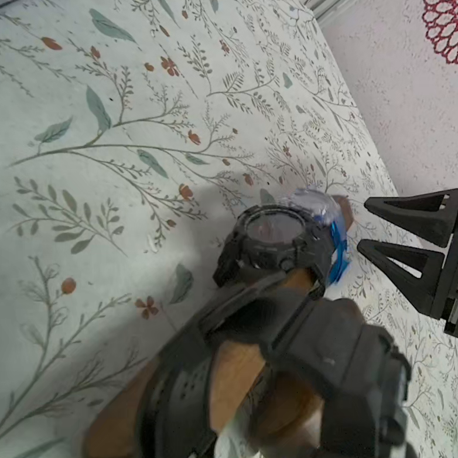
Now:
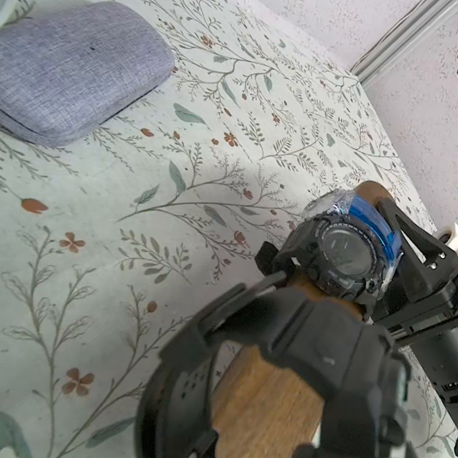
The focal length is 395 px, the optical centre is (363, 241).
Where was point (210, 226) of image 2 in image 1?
[147, 177]
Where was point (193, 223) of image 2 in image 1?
[124, 172]
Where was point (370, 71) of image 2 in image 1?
[327, 6]
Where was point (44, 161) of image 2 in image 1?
out of view
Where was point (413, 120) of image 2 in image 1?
[372, 67]
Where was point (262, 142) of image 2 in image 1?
[209, 74]
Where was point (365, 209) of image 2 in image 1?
moved
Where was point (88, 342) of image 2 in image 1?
out of view
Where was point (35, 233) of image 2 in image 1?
out of view
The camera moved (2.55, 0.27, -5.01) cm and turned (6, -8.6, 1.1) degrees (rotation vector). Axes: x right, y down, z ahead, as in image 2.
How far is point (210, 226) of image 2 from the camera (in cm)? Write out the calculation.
Match in image 1: (147, 177)
Lens distortion: small, but non-square pixels can throw off triangulation
Estimated depth ~ 29.8 cm
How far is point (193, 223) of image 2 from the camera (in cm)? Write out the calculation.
Match in image 1: (124, 172)
Lens distortion: small
With the camera's turn undone = (124, 172) rotated by (-6, 8.6, -1.1) degrees = (200, 221)
Shift in x = 200 - 193 = 7 px, too small to triangulate
Estimated depth ~ 28.7 cm
